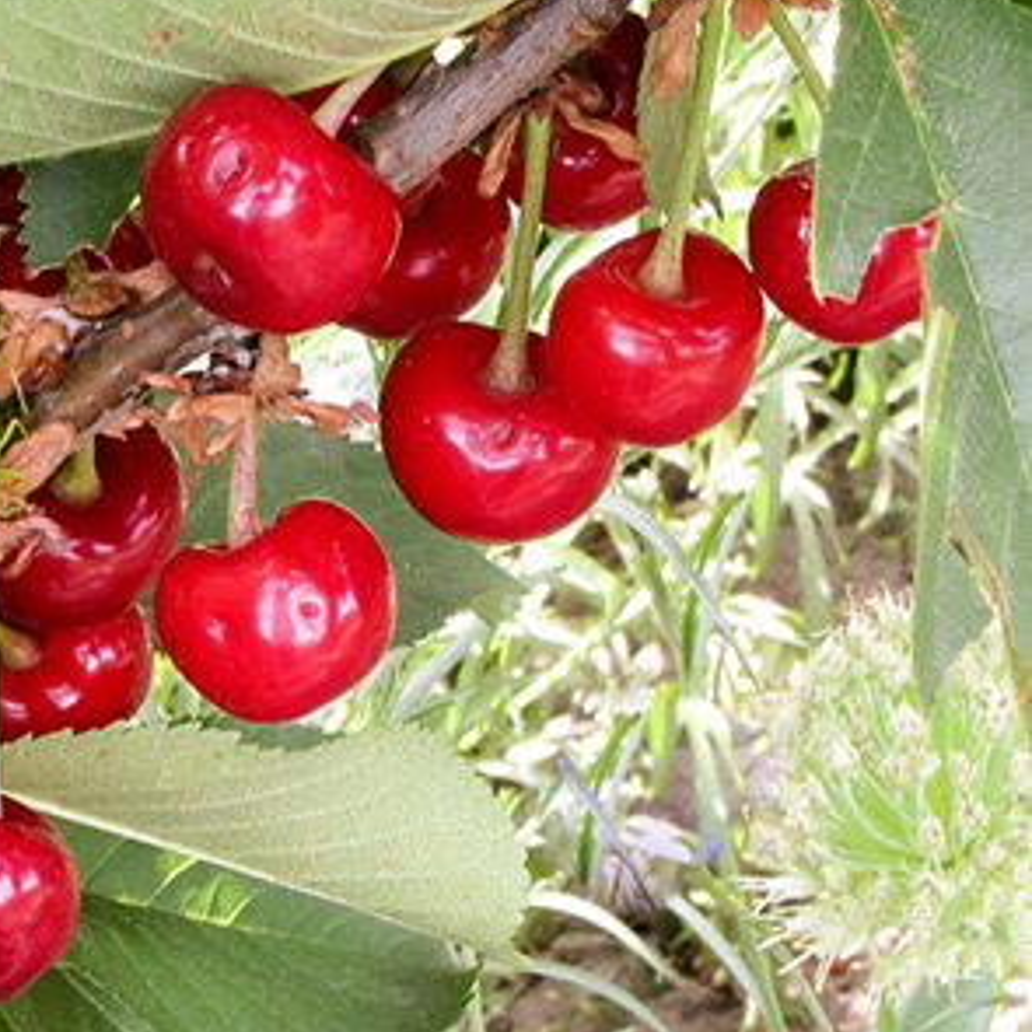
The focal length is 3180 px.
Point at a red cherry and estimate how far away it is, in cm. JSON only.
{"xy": [264, 211], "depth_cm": 26.9}
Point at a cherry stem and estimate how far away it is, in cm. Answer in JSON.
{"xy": [687, 162], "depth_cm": 29.1}
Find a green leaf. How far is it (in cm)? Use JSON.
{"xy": [134, 12], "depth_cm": 26.9}
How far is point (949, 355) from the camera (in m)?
0.26
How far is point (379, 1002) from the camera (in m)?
0.34
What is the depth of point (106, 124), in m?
0.28
